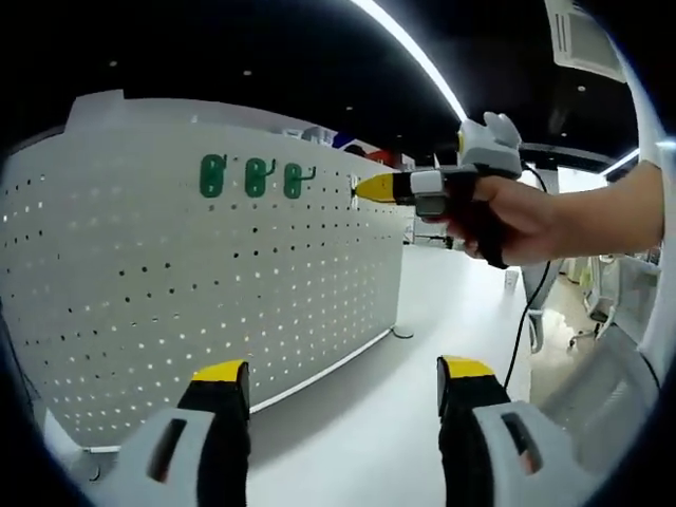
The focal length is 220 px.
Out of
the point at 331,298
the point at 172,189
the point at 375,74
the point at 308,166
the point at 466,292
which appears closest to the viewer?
the point at 172,189

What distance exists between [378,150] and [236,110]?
2.919 m

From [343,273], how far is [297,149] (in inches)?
7.91

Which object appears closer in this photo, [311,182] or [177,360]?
[177,360]

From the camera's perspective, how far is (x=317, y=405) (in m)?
0.286

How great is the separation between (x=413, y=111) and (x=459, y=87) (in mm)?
1033

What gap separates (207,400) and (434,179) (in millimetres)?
220

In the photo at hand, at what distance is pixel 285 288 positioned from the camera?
0.919 ft

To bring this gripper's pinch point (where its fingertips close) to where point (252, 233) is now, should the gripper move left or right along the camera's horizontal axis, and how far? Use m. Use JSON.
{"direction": "left", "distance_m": 0.096}

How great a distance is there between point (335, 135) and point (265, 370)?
3725mm

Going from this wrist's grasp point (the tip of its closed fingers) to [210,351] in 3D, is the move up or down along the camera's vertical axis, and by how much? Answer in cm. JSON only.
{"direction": "down", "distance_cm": 5.6}

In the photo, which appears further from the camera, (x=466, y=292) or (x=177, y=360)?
(x=466, y=292)

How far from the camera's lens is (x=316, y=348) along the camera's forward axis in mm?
337

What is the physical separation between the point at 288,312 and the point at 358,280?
0.148m

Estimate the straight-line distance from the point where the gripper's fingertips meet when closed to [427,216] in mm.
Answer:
160

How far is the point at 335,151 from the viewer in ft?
1.001

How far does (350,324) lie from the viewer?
0.395 m

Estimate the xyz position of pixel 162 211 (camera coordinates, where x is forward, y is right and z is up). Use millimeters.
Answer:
(157, -167, 43)

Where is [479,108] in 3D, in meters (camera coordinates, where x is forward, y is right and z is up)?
(2.559, 2.302, 2.496)

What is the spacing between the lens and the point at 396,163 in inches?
170.44

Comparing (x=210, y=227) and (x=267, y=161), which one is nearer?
(x=210, y=227)

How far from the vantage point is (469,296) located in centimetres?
72.6

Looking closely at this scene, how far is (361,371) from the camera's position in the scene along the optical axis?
14.68 inches

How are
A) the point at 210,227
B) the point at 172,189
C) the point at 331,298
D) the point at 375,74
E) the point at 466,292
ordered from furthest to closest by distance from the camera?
1. the point at 375,74
2. the point at 466,292
3. the point at 331,298
4. the point at 210,227
5. the point at 172,189

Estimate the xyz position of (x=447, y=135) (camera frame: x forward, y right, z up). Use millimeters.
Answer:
(3863, 2272, 2611)

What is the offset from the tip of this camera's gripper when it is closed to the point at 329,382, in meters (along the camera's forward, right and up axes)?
(0.215, -0.018, -0.162)

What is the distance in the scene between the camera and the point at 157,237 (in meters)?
0.157
